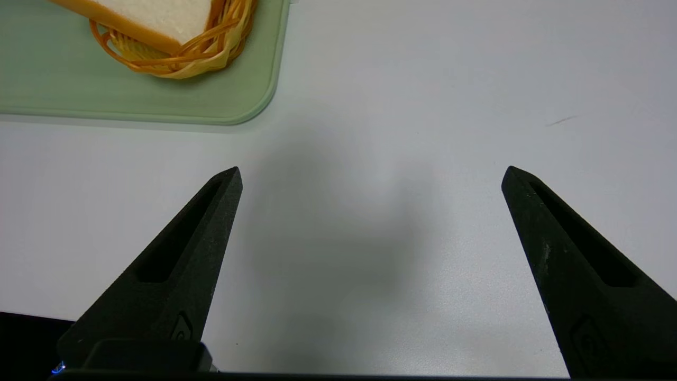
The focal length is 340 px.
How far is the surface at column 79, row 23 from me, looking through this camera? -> Approximately 28.0 centimeters
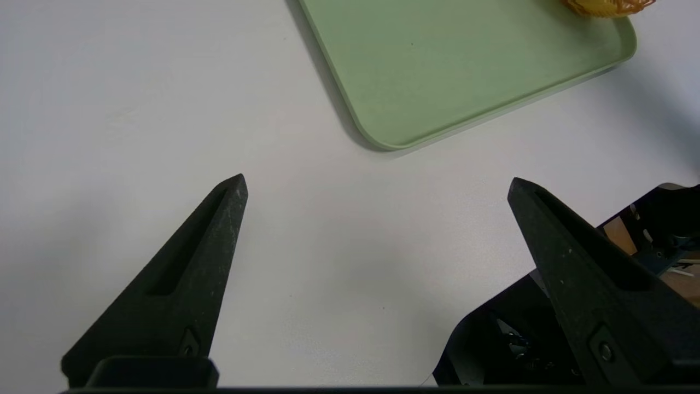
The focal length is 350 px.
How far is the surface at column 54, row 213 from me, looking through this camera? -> Approximately 20.7 centimeters
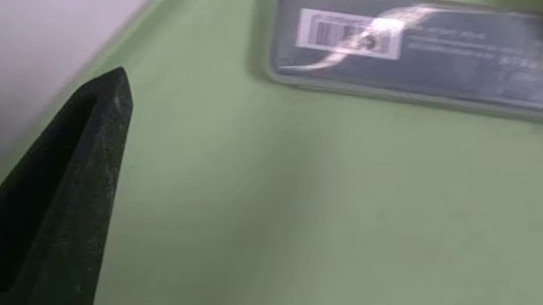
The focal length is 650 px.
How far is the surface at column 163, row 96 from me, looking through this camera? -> Approximately 23.6 centimeters
